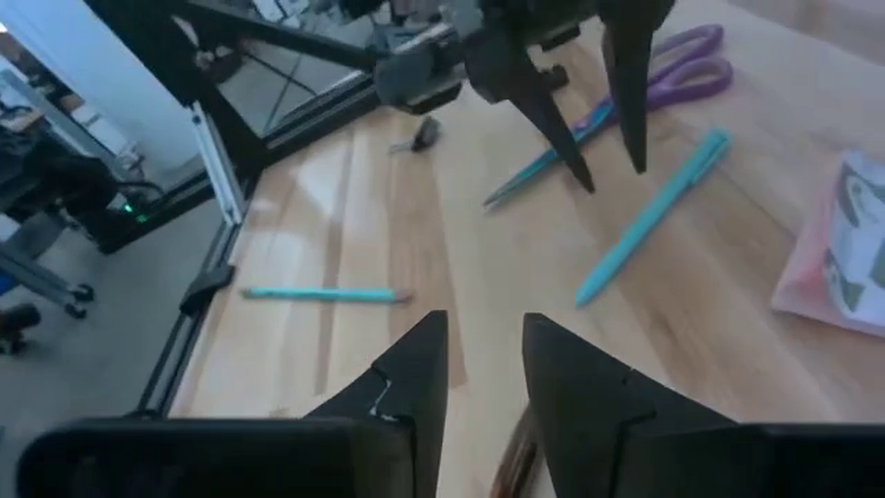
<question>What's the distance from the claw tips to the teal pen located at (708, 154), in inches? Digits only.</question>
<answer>8.2</answer>
